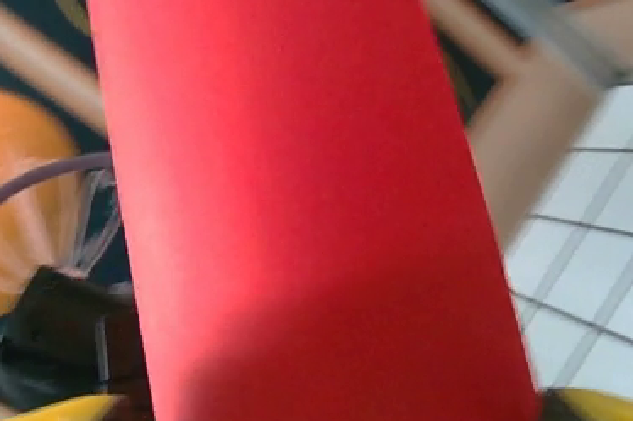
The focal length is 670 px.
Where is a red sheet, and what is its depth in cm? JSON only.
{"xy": [342, 388], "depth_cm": 8.7}
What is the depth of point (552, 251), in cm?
74.5
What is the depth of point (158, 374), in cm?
9.9
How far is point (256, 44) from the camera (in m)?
0.10
